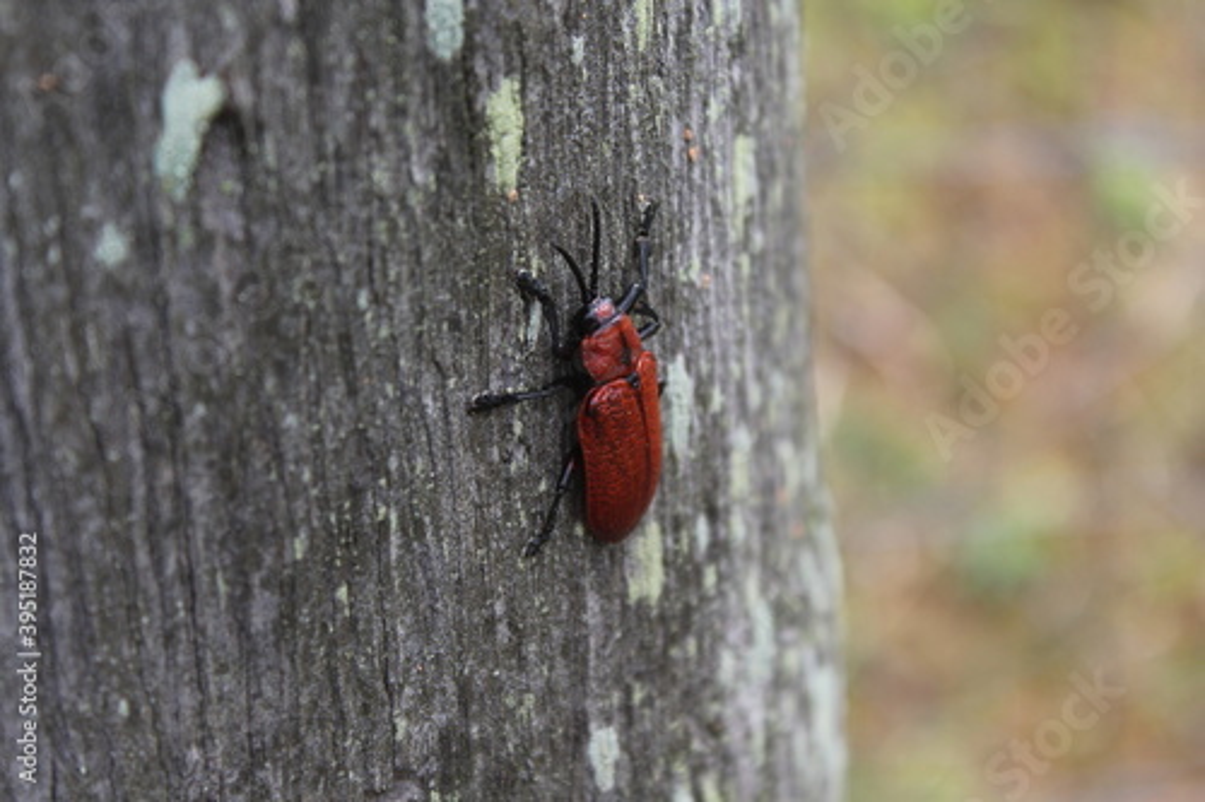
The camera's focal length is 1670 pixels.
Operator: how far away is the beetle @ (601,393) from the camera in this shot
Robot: Around 10.4 centimeters.
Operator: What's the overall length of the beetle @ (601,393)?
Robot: Around 2.1 centimeters.
